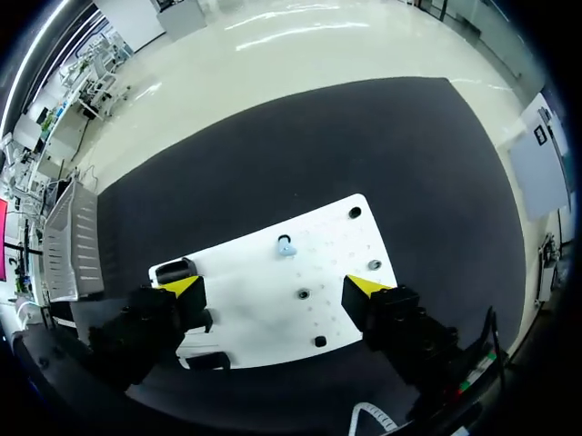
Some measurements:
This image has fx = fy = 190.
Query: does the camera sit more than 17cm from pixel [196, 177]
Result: Yes
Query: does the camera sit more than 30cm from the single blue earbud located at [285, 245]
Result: No
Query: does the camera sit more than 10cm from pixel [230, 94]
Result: Yes
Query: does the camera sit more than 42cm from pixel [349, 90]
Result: No
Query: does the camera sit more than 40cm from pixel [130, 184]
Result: No
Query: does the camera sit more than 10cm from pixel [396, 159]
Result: Yes
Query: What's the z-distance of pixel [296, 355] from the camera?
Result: 17.2cm
